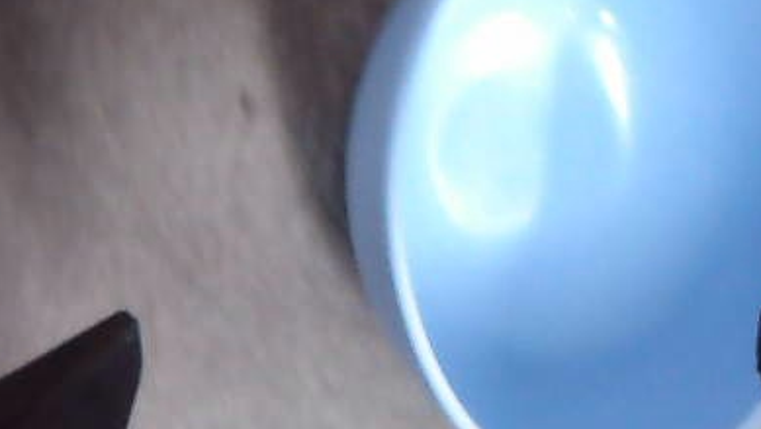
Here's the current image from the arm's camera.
camera depth of the blue bowl near (591, 165): 25.0 centimetres
hand lateral shift for the blue bowl near (591, 165): Right: 3.8 centimetres
